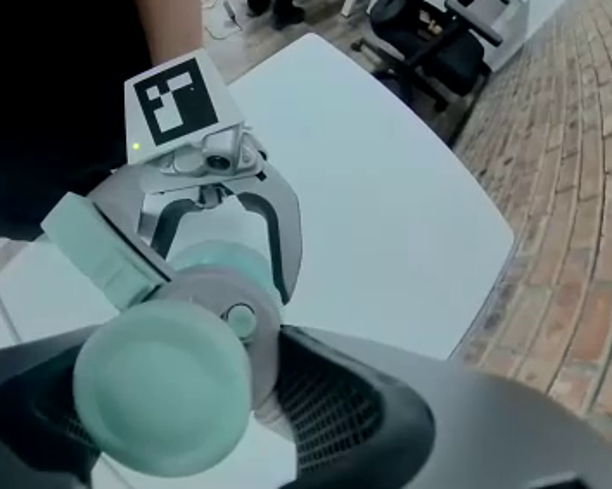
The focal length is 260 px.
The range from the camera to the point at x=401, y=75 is 122.4cm.
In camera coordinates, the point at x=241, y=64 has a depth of 119.0cm.
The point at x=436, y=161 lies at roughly 48.4cm from the camera.
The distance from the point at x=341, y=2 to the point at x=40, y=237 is 219.4cm.
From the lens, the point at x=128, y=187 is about 31.8cm away.
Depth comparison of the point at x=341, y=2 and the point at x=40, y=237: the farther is the point at x=341, y=2.
